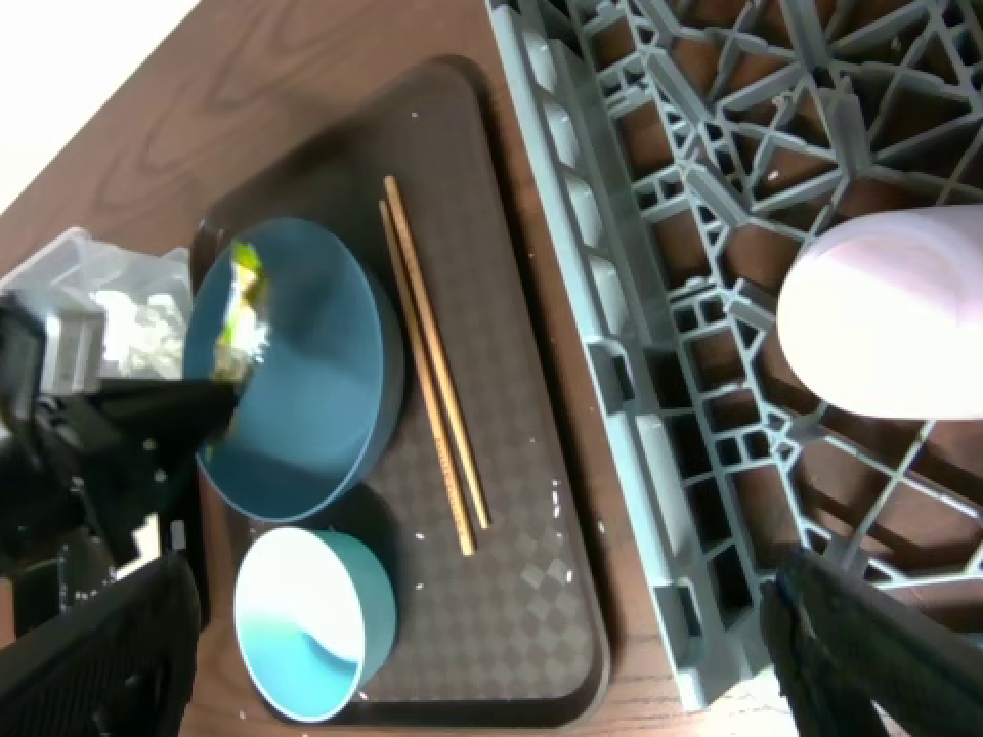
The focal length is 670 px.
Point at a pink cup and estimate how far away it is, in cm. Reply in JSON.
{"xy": [947, 304], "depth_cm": 16.6}
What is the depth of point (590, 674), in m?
0.35
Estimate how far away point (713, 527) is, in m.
0.31
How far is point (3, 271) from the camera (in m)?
0.80
